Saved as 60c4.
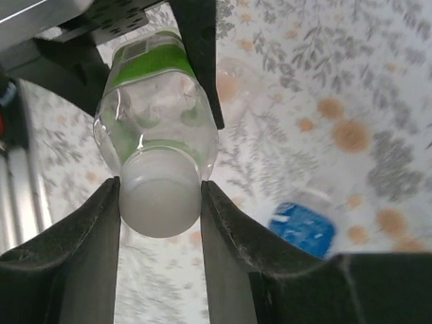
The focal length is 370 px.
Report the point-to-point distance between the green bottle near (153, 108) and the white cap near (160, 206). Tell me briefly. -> Straight line: 50 mm.
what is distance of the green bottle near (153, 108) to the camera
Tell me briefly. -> Roughly 172 mm from the viewpoint.
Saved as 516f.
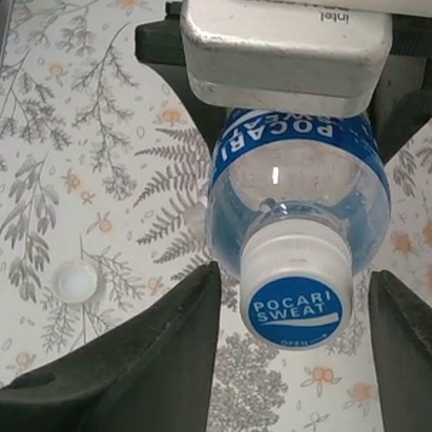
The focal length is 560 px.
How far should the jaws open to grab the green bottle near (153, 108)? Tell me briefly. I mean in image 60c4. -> Best guess: 57 mm.
